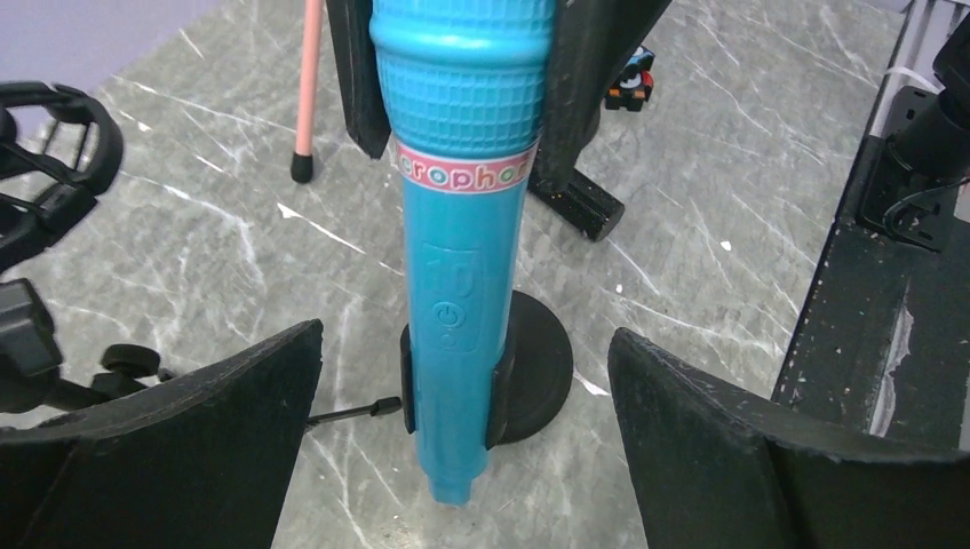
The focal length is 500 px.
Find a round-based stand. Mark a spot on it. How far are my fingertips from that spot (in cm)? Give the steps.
Where the fingertips would meet: at (463, 335), depth ≈ 14.9 cm
Round-based stand: at (540, 382), depth ≈ 35.7 cm
Forward = object depth − fingertip depth = 35.7 − 14.9 = 20.8 cm
Right of the fingertips ≈ 4.7 cm
Down from the fingertips ≈ 5.8 cm
Straight-line distance = √(forward² + right² + down²) = √(20.8² + 4.7² + 5.8²) = 22.1 cm
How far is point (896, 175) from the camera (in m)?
0.447
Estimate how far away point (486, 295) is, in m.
0.145
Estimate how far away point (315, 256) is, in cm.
41.9
